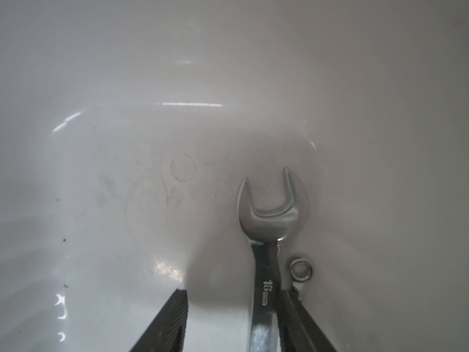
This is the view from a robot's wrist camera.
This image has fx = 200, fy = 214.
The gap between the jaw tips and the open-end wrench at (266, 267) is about 1.9 cm.
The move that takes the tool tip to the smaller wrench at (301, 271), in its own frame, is 3.4 cm right, 0.4 cm up and 0.9 cm forward.
